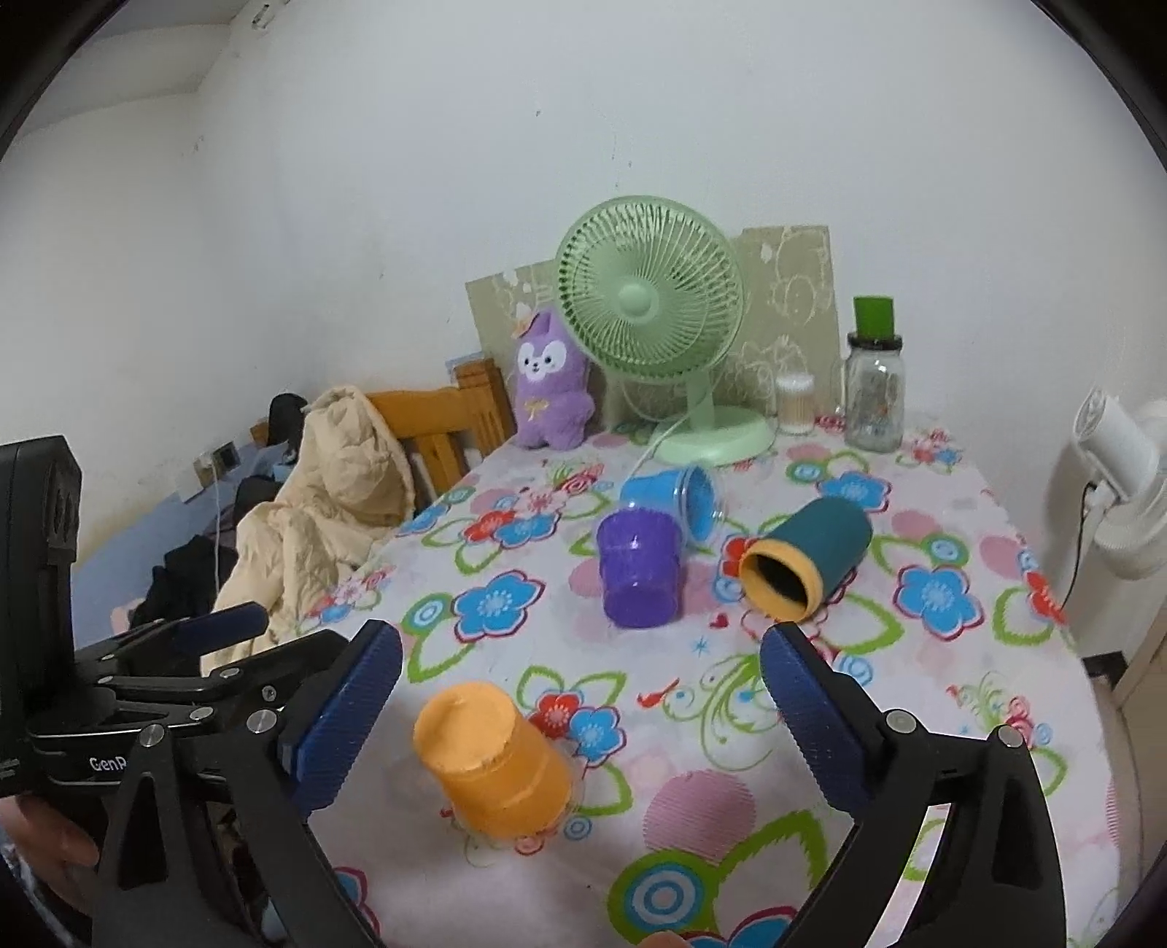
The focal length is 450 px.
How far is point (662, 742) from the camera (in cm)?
23.7
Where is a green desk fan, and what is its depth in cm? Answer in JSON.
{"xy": [650, 281], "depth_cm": 41.5}
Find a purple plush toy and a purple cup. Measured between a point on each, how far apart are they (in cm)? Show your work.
Purple plush toy: at (553, 402), depth ~ 66.1 cm
Purple cup: at (638, 541), depth ~ 32.5 cm
Offset across the image ~ 19.3 cm
Depth offset = 66.1 - 32.5 = 33.6 cm
Straight-line distance = sqrt(offset across the image**2 + depth offset**2) = sqrt(19.3**2 + 33.6**2) = 38.7 cm
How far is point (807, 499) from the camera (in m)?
0.422
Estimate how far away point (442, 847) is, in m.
0.192
